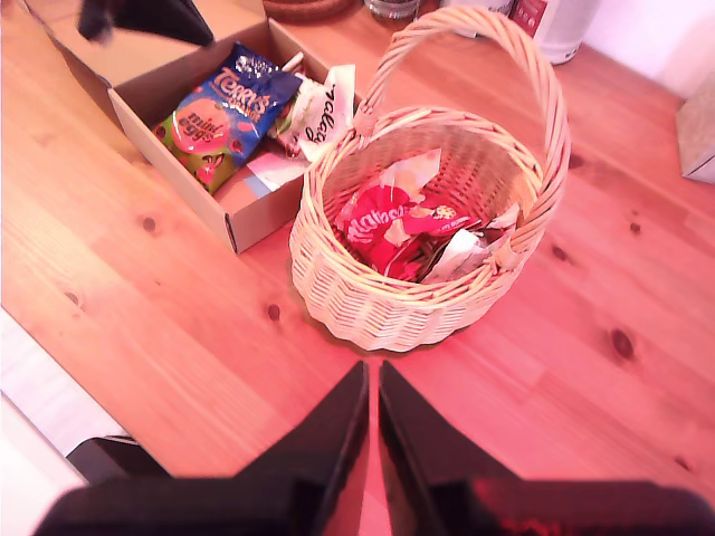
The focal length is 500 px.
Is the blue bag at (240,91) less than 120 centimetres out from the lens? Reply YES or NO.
YES.
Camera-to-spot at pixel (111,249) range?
Around 48.1 centimetres.
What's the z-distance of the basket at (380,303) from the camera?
Around 32.3 centimetres.
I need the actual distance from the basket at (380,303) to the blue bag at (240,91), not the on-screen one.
Around 32.4 centimetres.
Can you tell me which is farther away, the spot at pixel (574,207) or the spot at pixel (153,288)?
The spot at pixel (574,207).
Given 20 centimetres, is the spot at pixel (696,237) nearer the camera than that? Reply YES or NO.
NO.
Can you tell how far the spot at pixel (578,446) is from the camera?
Around 42.9 centimetres.
